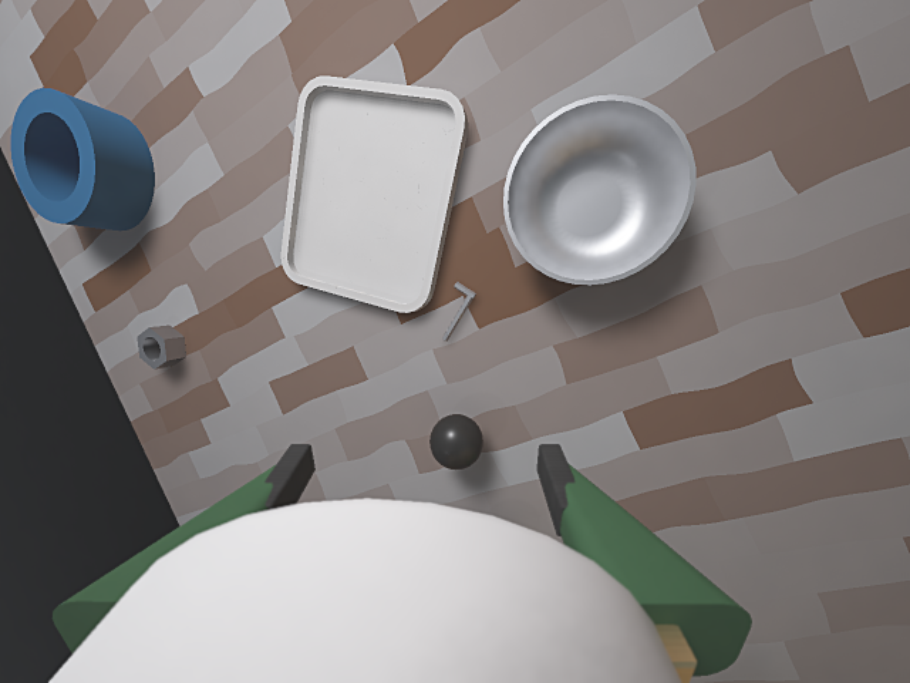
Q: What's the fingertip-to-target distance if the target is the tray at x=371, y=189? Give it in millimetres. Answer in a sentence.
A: It measures 247 mm.
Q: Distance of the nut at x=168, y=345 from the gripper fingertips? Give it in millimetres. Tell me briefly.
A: 381 mm.
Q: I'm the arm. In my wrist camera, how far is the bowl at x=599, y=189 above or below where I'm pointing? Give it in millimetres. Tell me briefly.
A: 84 mm up.
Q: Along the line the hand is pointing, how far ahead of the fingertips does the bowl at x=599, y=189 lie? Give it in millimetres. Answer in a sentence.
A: That'd be 174 mm.
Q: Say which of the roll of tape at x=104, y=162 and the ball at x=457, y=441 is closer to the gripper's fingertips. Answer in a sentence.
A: Pretty sure it's the ball.
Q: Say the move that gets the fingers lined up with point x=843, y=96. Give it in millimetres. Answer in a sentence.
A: You'd go 232 mm right and 133 mm up.
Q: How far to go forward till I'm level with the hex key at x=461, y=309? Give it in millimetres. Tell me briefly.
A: 183 mm along the approach axis.
